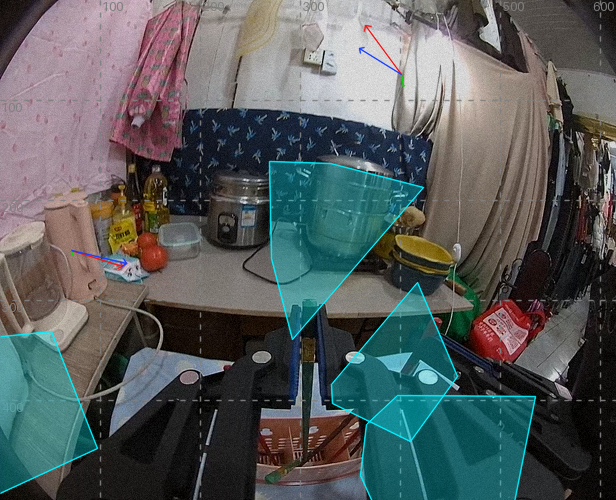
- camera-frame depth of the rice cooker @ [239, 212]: 74.8cm
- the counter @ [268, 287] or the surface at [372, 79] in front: the counter @ [268, 287]
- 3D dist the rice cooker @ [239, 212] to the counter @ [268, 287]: 27.5cm
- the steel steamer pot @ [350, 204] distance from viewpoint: 70.7cm
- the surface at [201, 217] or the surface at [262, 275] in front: the surface at [262, 275]
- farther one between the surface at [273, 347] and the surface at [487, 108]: the surface at [487, 108]
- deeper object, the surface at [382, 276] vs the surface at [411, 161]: the surface at [411, 161]
